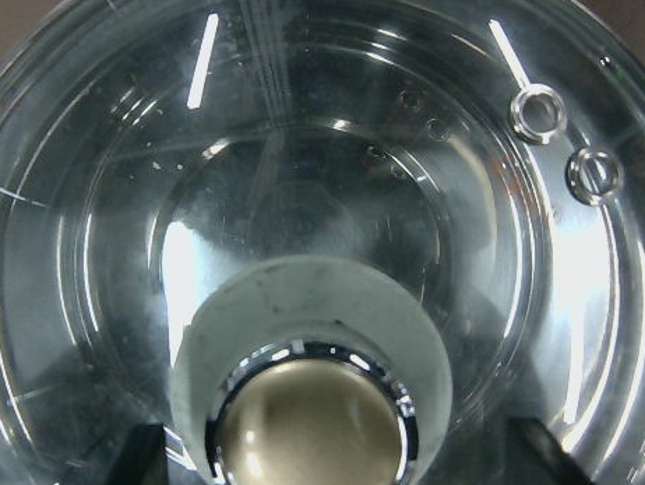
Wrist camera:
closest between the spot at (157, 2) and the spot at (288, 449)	The spot at (288, 449)
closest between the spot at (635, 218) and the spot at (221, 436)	The spot at (221, 436)
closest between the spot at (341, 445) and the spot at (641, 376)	The spot at (341, 445)
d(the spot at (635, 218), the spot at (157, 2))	15.9 cm
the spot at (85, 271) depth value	24.4 cm
